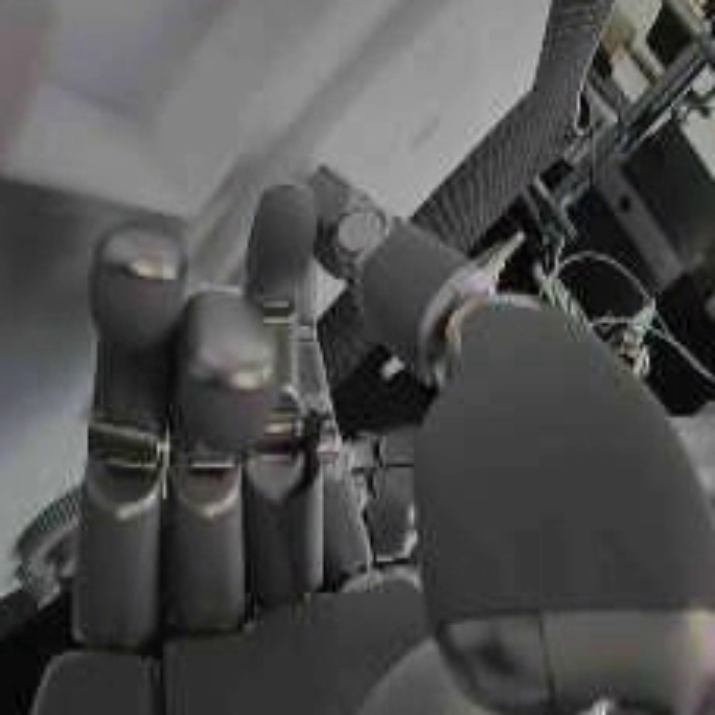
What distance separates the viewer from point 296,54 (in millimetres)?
87

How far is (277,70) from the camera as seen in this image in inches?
3.41

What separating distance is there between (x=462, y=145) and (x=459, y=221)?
193 millimetres

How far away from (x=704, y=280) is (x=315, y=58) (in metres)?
3.120

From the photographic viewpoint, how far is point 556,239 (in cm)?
102.5

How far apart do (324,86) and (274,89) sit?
0.056 ft

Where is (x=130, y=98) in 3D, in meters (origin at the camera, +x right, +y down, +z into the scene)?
(-0.042, -0.037, 0.065)

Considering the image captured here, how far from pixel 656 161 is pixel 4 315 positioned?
1340mm

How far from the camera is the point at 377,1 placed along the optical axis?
89 millimetres

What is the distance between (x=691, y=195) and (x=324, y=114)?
1251 mm

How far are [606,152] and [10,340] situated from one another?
4.052ft

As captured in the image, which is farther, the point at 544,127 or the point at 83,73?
the point at 544,127

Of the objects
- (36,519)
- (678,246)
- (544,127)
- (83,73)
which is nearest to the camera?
(83,73)

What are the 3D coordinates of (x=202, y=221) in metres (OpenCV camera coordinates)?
(-0.043, -0.030, 0.110)

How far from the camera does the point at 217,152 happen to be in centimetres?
9.4

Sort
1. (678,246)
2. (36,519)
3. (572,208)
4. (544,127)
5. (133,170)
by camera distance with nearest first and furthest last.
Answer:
(133,170), (36,519), (544,127), (678,246), (572,208)

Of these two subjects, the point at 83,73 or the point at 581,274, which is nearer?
the point at 83,73

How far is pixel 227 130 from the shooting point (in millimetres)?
91

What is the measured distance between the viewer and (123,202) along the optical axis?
83 mm

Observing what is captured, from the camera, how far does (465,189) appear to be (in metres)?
0.330

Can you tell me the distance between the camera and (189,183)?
95 mm

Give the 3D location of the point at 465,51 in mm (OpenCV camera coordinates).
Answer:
(40, -92, 138)

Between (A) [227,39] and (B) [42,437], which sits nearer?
(A) [227,39]
